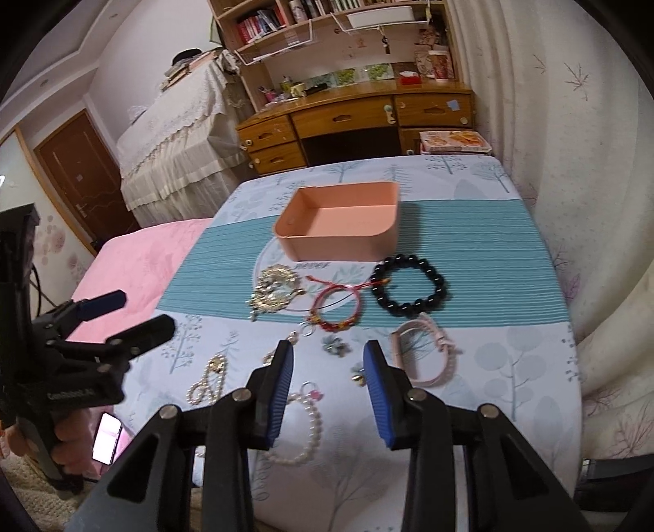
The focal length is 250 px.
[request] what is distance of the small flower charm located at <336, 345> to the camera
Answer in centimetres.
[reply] roughly 26.8 centimetres
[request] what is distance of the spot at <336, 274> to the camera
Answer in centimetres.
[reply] roughly 33.2 centimetres
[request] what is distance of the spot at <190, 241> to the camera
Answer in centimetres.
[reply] roughly 80.3 centimetres
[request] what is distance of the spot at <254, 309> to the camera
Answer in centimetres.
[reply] roughly 33.6 centimetres
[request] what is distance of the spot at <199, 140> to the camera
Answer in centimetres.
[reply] roughly 113.7 centimetres
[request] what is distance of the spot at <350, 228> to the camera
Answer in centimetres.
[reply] roughly 38.0 centimetres
